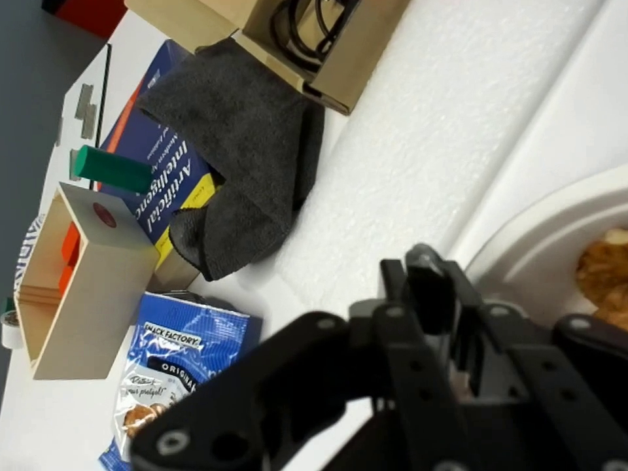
Question: the depth at the dark handle near (431, 291)?
Answer: 16.1 cm

Question: In this image, which is closer: the point at (276, 39) or the point at (311, 195)?
Answer: the point at (311, 195)

Question: So how far away from us is the point at (612, 448) in this picture?
Answer: 7.1 cm

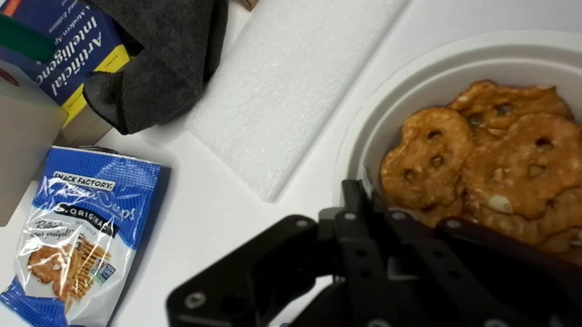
Question: the depth at the point at (521, 180)?
Answer: 16.3 cm

Question: In this image, which is closer: the point at (122, 243) or the cake spatula near (366, 176)?
Answer: the cake spatula near (366, 176)

Question: So how far away from us is the blue snack pack near (91, 217) in this picture?
Answer: 32.4 cm

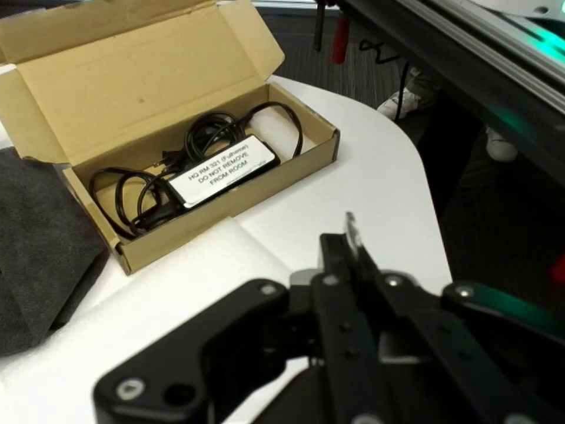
Question: the depth at the point at (495, 317)?
Answer: 11.2 cm

Question: In this image, which is closer: the spatula handle near (352, 231) or the point at (326, 339)?
Answer: the point at (326, 339)

Question: So how far away from us is the point at (242, 274) in this picture?
Answer: 38.7 cm

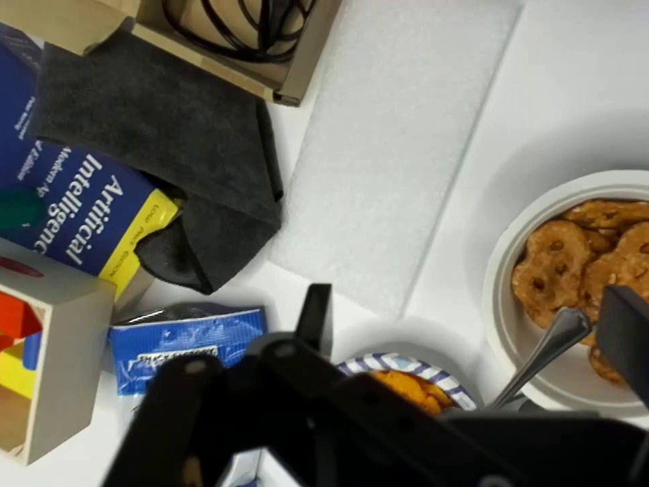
Question: the depth at the point at (97, 325)?
Answer: 40.9 cm

Question: In this image, which is closer: the point at (365, 448) or the point at (426, 134)?
Answer: the point at (365, 448)

Question: So how far away from us is the point at (451, 260) in this picture?
Answer: 36.1 cm

